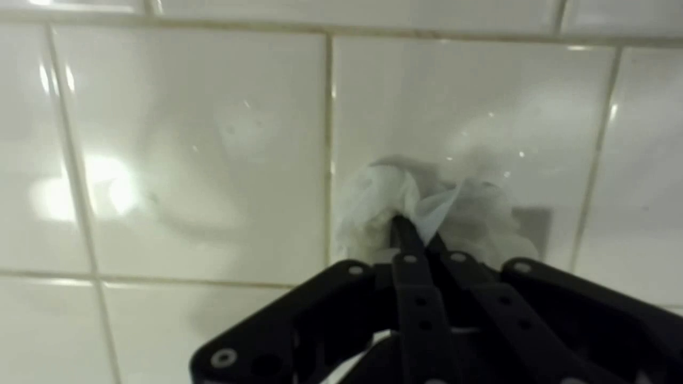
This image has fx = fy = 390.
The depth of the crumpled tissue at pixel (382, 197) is 164 millimetres.
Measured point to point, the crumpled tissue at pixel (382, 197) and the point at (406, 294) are 69 millimetres apart.
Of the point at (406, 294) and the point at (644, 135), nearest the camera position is the point at (406, 294).
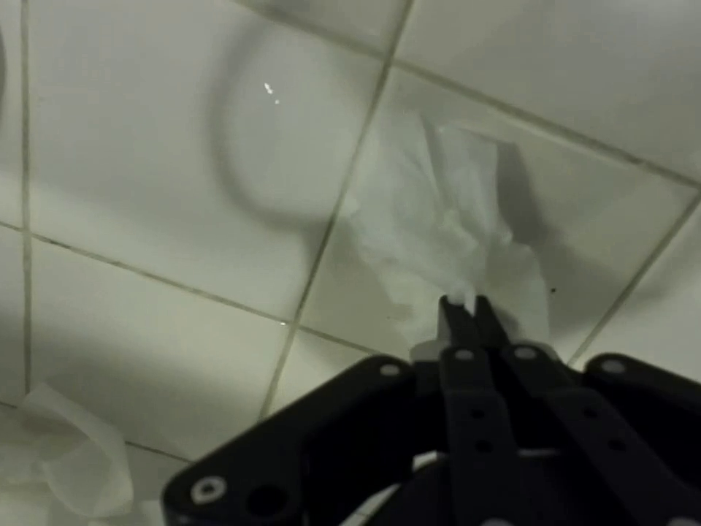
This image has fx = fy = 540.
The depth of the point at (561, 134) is 168 millimetres.
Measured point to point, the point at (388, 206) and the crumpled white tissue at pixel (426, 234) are 17 millimetres apart.
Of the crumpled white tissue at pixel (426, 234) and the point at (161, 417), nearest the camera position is the crumpled white tissue at pixel (426, 234).
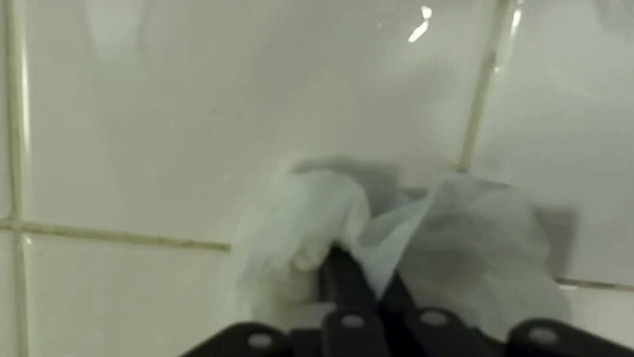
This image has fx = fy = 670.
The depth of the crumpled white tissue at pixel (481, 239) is 171 millimetres.
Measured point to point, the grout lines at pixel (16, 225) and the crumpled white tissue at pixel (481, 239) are 119 millimetres apart.
